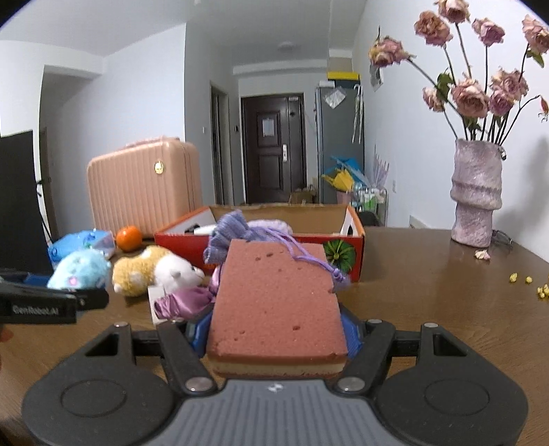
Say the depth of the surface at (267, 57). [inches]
Roughly 149.1 inches.
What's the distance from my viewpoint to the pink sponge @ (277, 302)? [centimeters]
12.6 centimeters or so.
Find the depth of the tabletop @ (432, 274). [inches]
Somewhere near 14.2 inches.
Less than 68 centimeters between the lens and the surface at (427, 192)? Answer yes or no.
no
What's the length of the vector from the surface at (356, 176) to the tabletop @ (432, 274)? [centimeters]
About 225.5 centimeters, straight-line.
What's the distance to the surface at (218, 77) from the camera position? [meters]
Around 3.539 meters.
